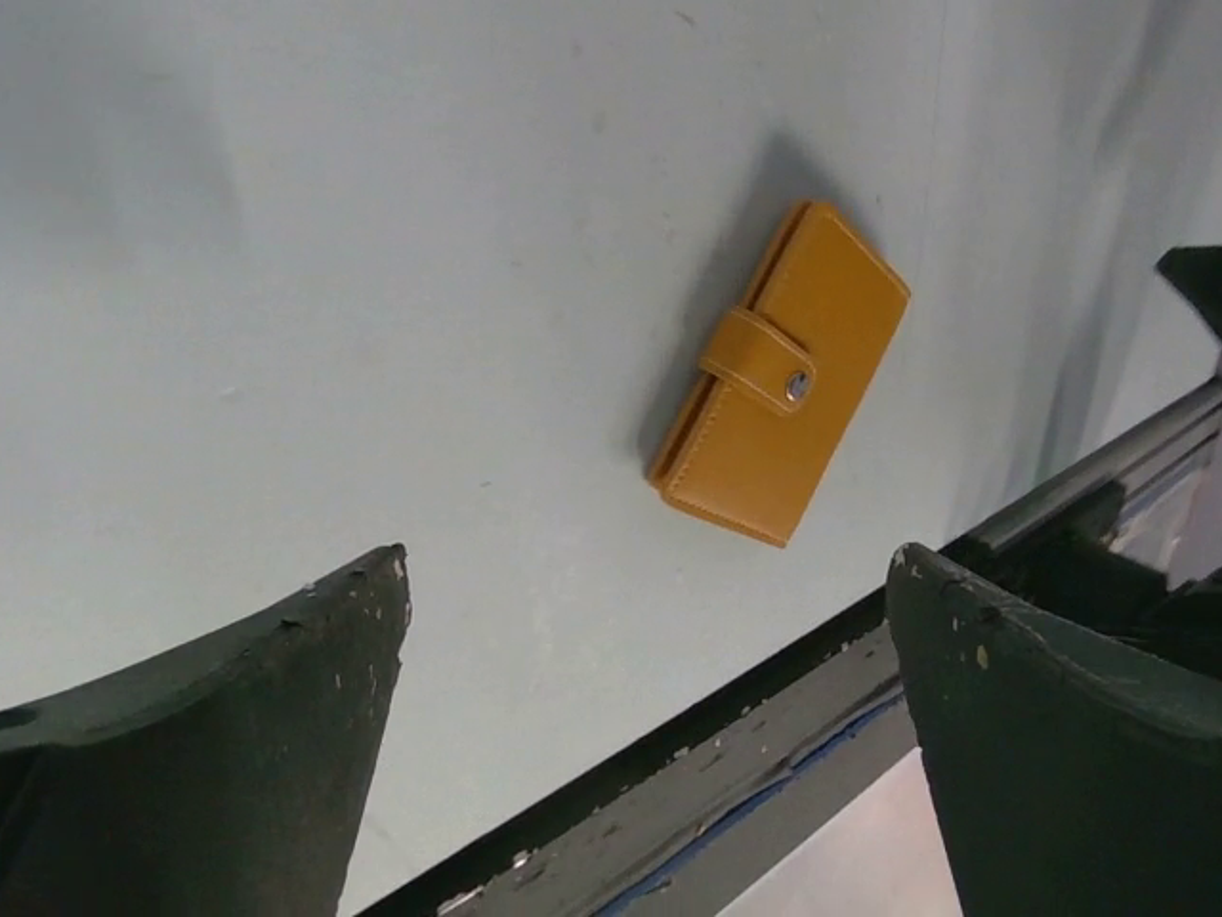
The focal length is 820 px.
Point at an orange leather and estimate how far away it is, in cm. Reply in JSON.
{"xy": [757, 434], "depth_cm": 26.8}
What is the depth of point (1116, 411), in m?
0.53
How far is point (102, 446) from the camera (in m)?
0.16
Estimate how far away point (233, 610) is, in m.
0.19
